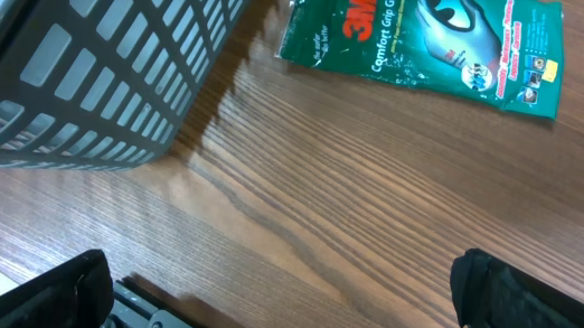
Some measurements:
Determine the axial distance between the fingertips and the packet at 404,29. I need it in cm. ~32.8 centimetres
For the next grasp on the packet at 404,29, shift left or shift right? Right
